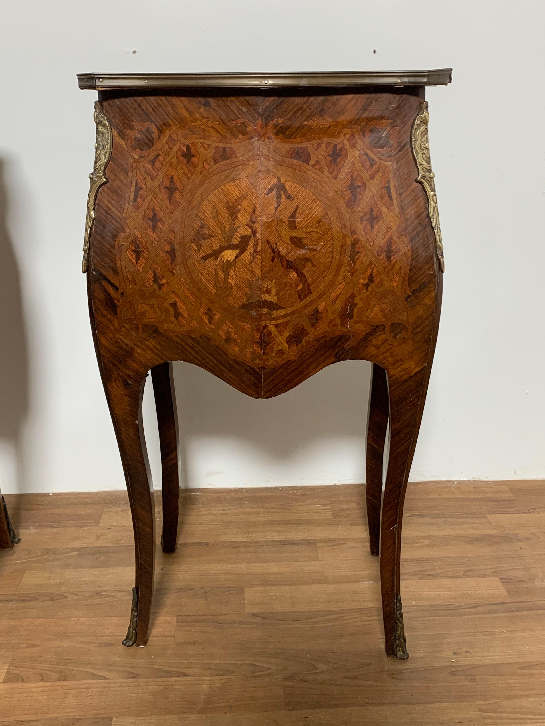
the marquetry side table at (265, 265) length estimate (cm) = 70.0
the gilt metal foot at (132, 621) depth (from camera) (cm) = 134.0
the gilt metal foot at (132, 621) long side (cm) = 8.4
